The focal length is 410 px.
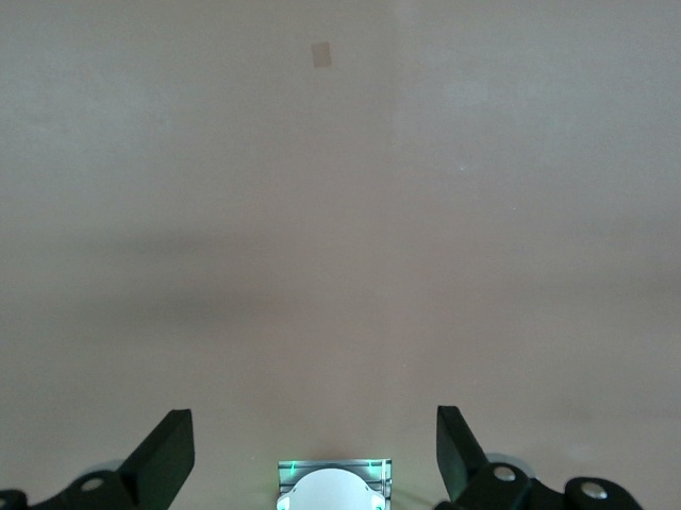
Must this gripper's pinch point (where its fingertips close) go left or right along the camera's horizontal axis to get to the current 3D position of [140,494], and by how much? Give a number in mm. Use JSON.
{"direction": "left", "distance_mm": 46}

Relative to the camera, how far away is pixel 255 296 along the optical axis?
24.79 inches

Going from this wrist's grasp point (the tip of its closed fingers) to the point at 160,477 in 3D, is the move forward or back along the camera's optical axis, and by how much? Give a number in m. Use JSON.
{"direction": "back", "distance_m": 0.040}

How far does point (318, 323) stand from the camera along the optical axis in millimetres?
643

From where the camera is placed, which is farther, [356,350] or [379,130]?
[356,350]

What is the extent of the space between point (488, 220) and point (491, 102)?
0.538 ft

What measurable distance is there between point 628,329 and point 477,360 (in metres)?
0.246

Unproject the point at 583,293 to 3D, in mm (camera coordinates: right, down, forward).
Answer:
(374, 53, 638)

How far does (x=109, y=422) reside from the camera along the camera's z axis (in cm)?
68.3

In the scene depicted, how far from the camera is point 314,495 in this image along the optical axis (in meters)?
0.674

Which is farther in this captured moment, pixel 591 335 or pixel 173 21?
pixel 591 335

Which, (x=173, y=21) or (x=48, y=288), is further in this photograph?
(x=48, y=288)

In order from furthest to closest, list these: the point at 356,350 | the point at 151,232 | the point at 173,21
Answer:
the point at 356,350 > the point at 151,232 > the point at 173,21

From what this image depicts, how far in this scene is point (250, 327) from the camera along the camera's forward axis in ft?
2.109

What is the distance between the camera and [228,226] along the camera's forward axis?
60.0cm

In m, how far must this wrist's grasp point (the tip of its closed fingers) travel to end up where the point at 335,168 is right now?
0.458

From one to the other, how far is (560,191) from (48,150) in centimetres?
72.5

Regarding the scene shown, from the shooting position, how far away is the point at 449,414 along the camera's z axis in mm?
146

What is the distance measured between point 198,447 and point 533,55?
31.26 inches

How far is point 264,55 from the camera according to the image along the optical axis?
1.768 feet

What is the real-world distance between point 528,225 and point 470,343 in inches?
8.03

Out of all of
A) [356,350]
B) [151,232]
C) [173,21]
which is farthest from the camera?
[356,350]

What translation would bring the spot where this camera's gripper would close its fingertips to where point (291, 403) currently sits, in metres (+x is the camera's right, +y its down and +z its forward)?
(-0.077, 0.176, 0.517)

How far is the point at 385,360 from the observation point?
663 mm

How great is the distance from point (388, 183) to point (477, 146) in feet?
0.437

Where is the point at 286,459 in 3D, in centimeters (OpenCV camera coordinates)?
(-9.9, 34.7, 71.1)

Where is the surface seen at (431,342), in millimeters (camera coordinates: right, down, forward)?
(140, 132, 656)
